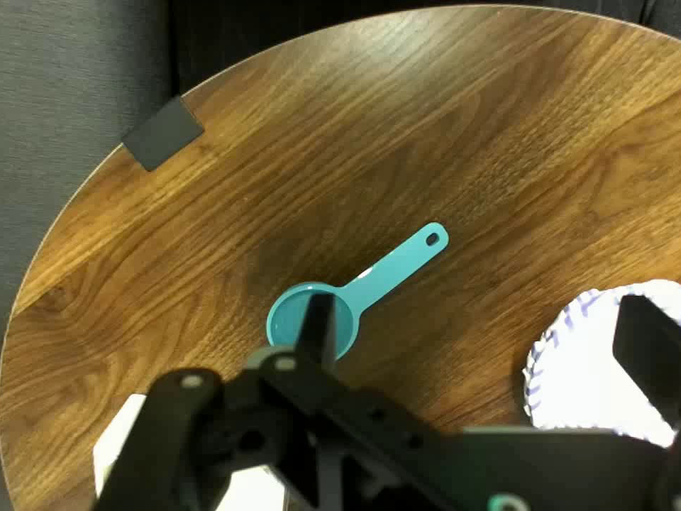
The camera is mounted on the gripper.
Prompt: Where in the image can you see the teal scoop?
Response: column 382, row 277

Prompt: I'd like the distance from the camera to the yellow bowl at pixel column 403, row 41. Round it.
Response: yellow bowl not visible

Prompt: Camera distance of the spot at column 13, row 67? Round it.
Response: 39 inches

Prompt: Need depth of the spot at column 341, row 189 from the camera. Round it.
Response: 14 inches

